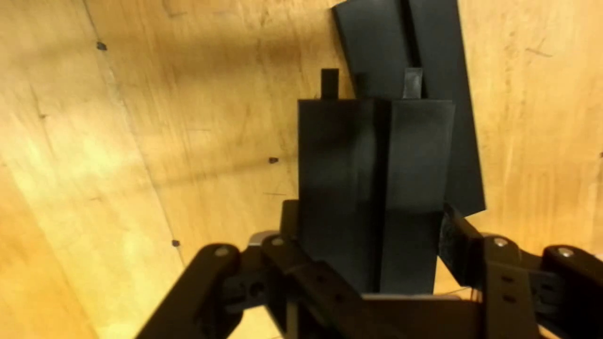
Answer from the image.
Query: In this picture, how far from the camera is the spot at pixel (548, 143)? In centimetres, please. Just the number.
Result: 23.2
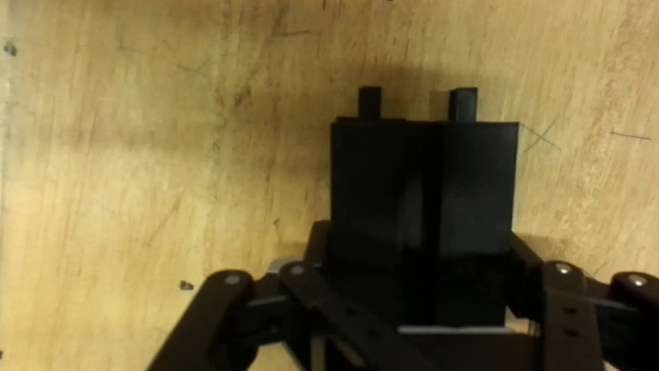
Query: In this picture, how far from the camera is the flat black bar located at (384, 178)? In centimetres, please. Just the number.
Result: 13.6
